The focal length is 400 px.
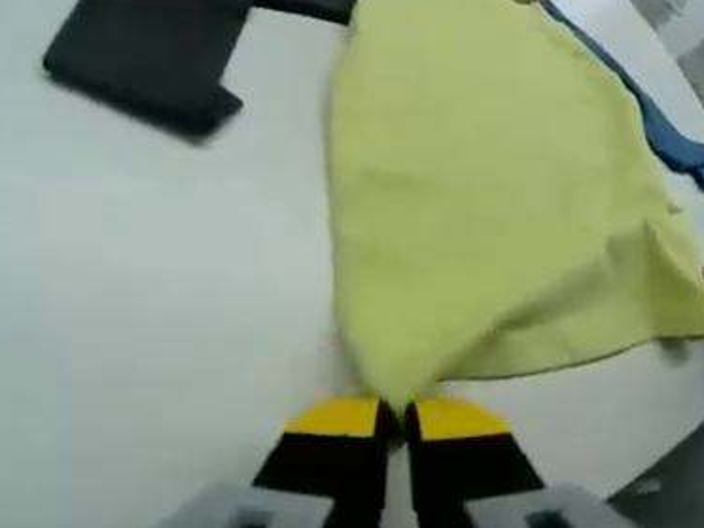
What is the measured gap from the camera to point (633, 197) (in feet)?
0.780

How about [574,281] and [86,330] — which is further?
[574,281]

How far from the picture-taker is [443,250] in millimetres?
172

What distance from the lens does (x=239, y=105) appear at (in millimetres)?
167

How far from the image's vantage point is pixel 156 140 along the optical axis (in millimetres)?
148

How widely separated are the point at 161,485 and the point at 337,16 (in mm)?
255

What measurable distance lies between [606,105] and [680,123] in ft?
0.885

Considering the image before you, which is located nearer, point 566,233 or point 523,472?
point 523,472

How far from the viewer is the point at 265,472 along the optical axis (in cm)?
7.8

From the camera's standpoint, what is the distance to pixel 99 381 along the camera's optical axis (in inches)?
4.42

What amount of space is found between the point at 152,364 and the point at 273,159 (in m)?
0.095

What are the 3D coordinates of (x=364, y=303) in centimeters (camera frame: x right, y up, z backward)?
(0.5, -1.5, -15.3)

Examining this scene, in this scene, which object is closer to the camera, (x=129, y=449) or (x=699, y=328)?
(x=129, y=449)

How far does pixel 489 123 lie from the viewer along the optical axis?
0.710 ft

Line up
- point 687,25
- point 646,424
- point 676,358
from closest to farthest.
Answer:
point 646,424
point 676,358
point 687,25

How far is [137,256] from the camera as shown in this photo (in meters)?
0.131

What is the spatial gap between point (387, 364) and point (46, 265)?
0.431ft

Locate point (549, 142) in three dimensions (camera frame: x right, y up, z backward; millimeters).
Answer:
(130, 79, -234)

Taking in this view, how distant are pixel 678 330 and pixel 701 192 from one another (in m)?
0.279

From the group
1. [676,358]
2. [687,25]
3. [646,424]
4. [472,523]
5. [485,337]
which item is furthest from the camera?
[687,25]

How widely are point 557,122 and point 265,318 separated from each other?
0.789 feet

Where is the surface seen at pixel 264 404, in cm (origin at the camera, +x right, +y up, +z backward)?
(-3.1, -4.8, -13.0)

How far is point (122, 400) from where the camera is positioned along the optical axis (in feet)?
0.371
